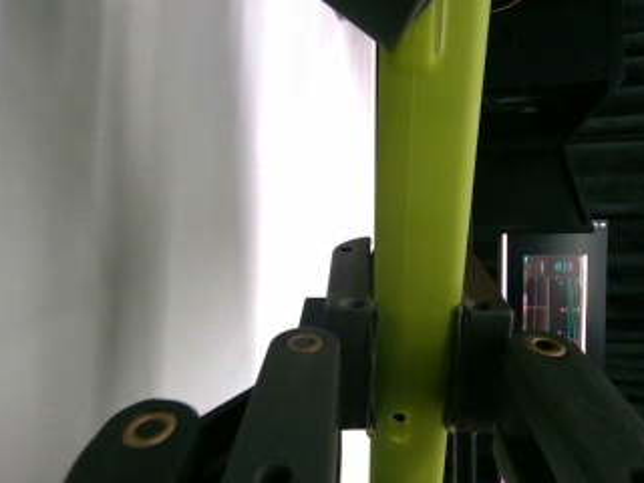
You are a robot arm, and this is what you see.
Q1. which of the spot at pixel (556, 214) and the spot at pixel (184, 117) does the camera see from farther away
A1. The spot at pixel (556, 214)

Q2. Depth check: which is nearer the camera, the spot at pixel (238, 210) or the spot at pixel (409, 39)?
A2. The spot at pixel (409, 39)

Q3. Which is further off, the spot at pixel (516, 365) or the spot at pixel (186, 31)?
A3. The spot at pixel (186, 31)

